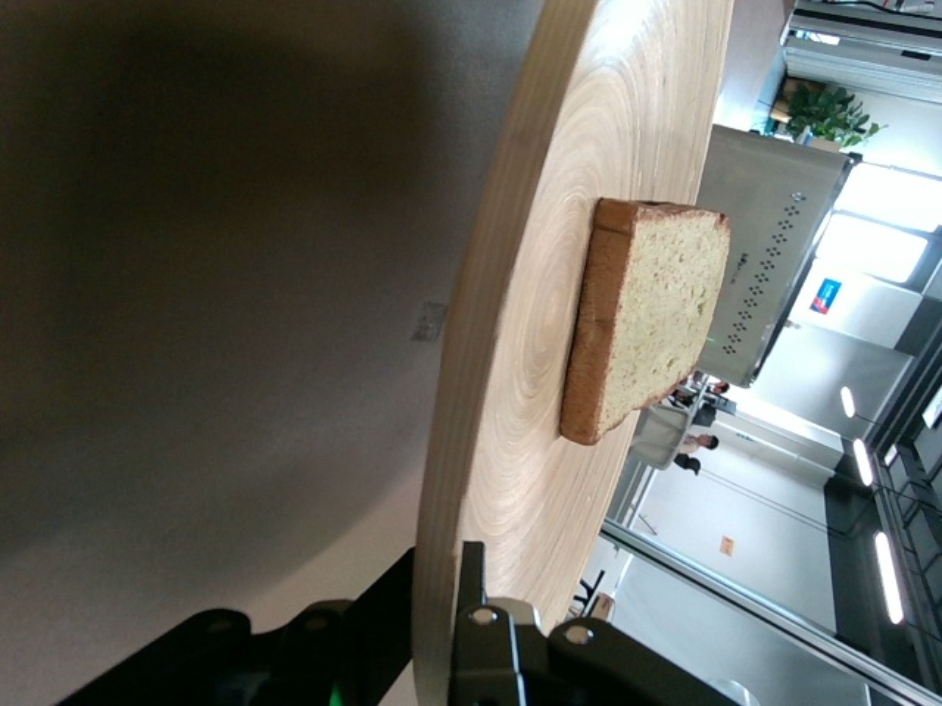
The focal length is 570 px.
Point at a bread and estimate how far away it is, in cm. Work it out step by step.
Location: (655, 264)
Endpoints: (629, 412), (666, 205)
Size in pixels = √((666 − 629)² + (412 − 205)²) = 210 px
True size ≈ 8.2 cm
Depth = focal length × true size ÷ size in pixels = 570 × 8.2 ÷ 210 = 22.3 cm
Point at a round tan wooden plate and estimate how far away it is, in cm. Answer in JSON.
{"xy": [610, 113], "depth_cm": 16.3}
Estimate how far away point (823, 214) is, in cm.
53.6
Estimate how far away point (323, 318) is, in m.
0.237
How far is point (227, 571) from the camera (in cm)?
24.7
